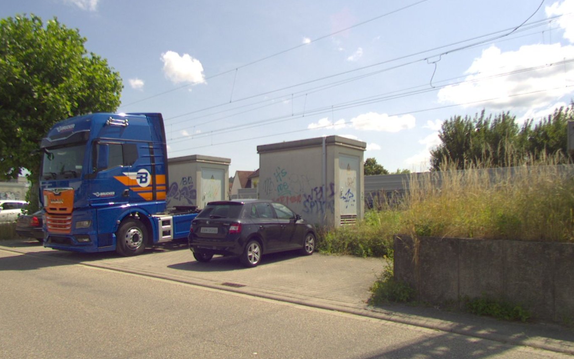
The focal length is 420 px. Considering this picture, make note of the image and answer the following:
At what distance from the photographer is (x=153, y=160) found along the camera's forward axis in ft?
37.4

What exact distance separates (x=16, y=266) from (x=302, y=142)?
8.43 meters

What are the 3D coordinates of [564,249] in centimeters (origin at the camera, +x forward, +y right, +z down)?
(490, 303, 75)

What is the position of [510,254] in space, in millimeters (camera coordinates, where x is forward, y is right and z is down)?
(5205, 2632, 869)

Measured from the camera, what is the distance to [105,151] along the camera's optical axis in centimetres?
976

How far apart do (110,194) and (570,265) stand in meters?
9.26

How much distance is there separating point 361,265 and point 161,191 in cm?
583

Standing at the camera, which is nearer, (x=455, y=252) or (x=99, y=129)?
(x=455, y=252)

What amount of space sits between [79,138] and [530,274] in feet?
31.1

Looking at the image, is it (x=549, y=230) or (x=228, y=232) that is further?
(x=228, y=232)

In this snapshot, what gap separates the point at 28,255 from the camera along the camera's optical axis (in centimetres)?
1098

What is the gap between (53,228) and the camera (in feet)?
33.9

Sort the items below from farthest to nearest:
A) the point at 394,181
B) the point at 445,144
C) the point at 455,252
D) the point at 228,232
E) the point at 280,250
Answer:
the point at 445,144, the point at 394,181, the point at 280,250, the point at 228,232, the point at 455,252

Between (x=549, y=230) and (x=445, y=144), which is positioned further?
(x=445, y=144)

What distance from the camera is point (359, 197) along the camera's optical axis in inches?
535

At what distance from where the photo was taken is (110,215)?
33.2 ft

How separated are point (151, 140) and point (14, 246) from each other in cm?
648

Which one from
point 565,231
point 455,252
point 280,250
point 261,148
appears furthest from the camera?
point 261,148

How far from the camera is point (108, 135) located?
10.3 metres

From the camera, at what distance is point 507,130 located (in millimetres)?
29473

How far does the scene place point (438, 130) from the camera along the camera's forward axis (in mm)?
32618

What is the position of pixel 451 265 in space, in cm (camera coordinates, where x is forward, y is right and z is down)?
(552, 208, 107)

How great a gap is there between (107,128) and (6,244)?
280 inches
